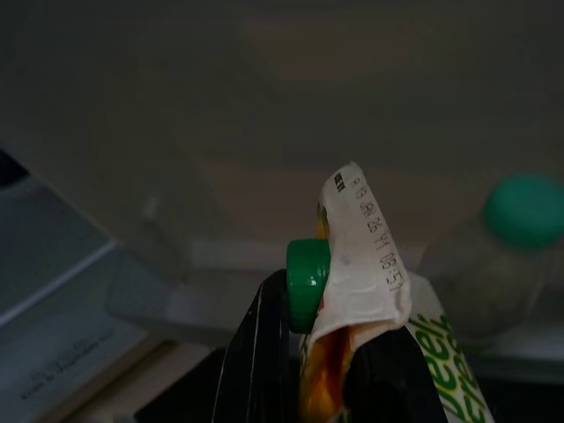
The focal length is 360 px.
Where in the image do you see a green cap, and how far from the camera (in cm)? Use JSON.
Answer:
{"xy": [308, 284], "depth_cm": 8.2}

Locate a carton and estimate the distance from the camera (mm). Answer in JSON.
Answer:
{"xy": [361, 291], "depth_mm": 71}

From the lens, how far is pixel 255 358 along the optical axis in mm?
69

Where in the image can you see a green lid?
[528, 211]

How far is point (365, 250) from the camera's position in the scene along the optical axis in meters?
0.076

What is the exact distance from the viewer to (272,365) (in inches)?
2.64

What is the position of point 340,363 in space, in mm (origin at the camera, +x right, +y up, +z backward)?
(12, -32, -73)

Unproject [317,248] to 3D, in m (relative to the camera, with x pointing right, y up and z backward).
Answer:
(0.009, -0.010, -0.089)

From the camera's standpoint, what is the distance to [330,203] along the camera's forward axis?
3.61 inches

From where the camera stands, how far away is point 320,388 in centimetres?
7.3

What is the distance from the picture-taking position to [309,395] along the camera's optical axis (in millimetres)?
74

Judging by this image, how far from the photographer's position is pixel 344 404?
0.073 metres

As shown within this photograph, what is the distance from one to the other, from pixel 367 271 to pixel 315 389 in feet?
0.087

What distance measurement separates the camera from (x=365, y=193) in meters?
0.085
